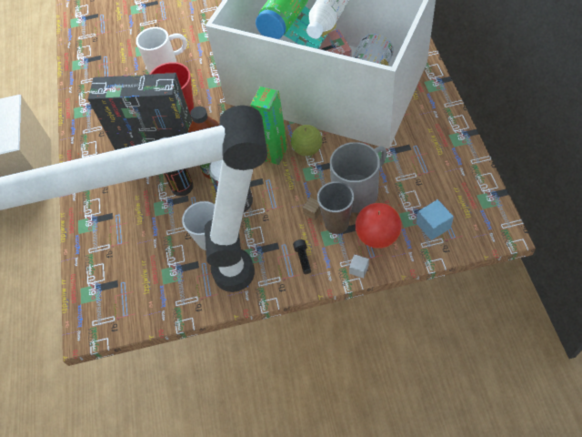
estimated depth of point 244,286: 1121 mm
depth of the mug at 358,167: 1218 mm
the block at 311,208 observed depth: 1178 mm
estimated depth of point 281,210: 1214 mm
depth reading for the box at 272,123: 1163 mm
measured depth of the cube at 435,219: 1121 mm
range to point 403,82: 1188 mm
